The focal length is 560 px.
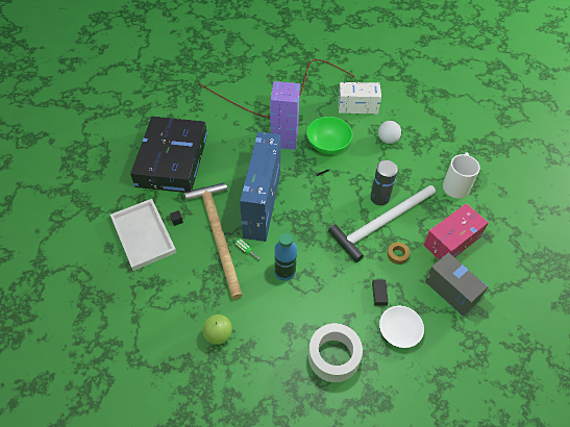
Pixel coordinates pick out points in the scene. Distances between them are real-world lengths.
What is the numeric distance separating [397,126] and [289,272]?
556mm

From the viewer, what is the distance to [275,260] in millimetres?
1328

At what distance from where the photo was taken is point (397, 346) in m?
1.27

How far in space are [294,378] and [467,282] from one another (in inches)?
17.68

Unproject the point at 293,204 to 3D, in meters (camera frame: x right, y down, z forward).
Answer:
(0.022, -0.024, 1.510)

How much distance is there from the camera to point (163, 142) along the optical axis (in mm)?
1550

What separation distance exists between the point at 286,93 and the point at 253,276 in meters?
0.49

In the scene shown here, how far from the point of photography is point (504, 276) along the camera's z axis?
139.3 centimetres

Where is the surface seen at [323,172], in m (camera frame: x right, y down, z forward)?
(0.107, -0.115, 1.566)

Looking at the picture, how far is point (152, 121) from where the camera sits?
1.59m

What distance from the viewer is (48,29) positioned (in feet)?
6.27

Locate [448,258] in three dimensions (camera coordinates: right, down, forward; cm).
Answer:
(38.8, 10.7, 133.3)

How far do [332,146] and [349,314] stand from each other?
1.707 feet

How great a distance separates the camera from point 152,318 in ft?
4.34

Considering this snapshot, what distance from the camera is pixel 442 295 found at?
53.22 inches

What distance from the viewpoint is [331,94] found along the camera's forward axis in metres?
1.75

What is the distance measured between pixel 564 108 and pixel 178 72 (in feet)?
4.02
